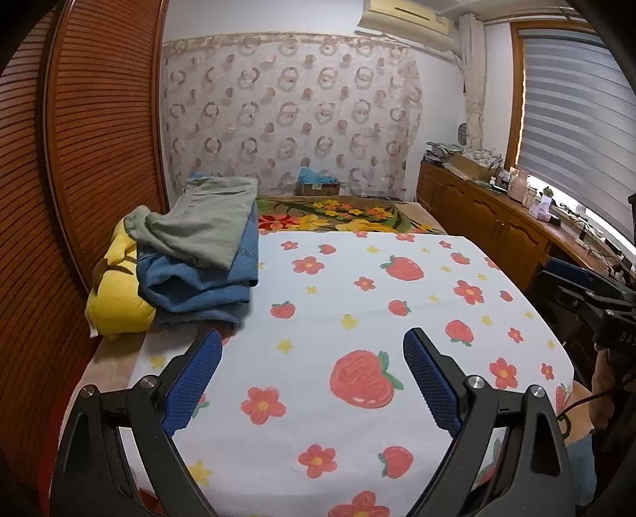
<question>nearer the camera? pixel [524, 261] or pixel [446, 334]</question>
<answer>Pixel [446, 334]</answer>
<question>From the camera, how far is pixel [247, 128]?</question>
<answer>Around 1.66 meters</answer>
<question>How far does the camera sit from pixel [430, 223]?</question>
<answer>Around 1.30 meters</answer>
